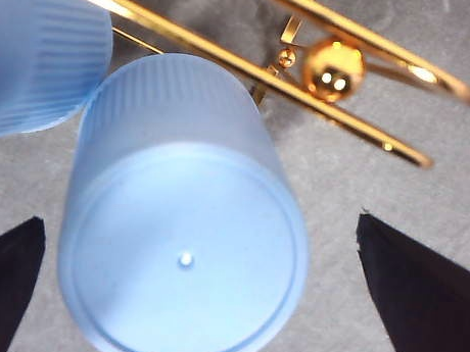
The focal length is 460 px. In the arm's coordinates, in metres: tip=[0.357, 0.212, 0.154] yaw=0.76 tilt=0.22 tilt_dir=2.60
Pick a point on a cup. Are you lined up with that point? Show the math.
Cup: at (184, 256)
Where the gripper would land: (204, 231)
Offset right in the image ~ -0.003 m
Offset up in the image ~ 0.003 m
Image right, in the arm's axes = (cos(yaw), sin(yaw)) = (cos(0.76), sin(0.76)) = (0.725, 0.689)
Image up, in the arm's axes = (-sin(yaw), cos(yaw)) = (-0.689, 0.725)
Move = offset right * image right + offset up * image up = -0.003 * (0.725, 0.689) + 0.003 * (-0.689, 0.725) = (-0.004, 0.000) m
Target = tip + move = (0.357, 0.212) + (-0.004, 0.000) = (0.353, 0.212) m
Length of the move = sqrt((-0.004)**2 + 0.000**2) = 0.004 m
Lined up (within 0.02 m)? 0.004 < 0.02, so yes
